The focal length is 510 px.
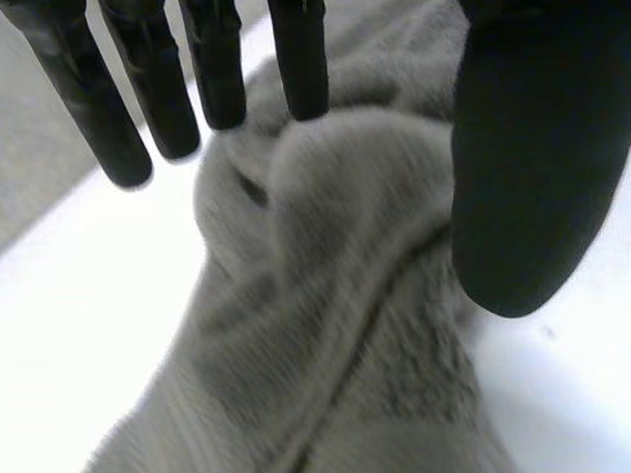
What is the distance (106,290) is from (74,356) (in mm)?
66

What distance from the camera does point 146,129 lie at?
2.149ft

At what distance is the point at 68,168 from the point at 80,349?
12.40 inches

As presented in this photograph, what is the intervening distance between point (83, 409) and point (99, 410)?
1.7cm

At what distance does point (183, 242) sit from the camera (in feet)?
1.418

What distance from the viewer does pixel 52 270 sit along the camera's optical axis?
50.3 centimetres

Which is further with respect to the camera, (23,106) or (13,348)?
(23,106)

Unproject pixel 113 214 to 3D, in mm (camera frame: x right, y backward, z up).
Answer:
(-213, -526, 23)

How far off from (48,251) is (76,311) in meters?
0.143

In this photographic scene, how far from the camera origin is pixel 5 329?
461 mm

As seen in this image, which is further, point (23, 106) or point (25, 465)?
point (23, 106)

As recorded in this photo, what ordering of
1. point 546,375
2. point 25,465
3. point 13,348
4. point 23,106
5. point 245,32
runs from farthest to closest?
1. point 245,32
2. point 23,106
3. point 13,348
4. point 25,465
5. point 546,375

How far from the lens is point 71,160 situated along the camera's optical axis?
622 millimetres

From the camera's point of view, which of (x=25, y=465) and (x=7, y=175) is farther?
(x=7, y=175)

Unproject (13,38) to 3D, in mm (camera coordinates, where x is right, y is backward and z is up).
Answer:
(-342, -562, 225)

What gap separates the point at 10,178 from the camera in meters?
0.583

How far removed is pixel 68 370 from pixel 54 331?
59mm

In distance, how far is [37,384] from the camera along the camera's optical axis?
1.247 feet

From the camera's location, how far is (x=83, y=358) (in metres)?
0.381

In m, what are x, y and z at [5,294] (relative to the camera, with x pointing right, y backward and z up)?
(-0.321, -0.510, -0.060)

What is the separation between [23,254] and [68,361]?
0.765 ft

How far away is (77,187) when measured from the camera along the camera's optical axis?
24.54 inches

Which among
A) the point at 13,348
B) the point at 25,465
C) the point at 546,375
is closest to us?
the point at 546,375
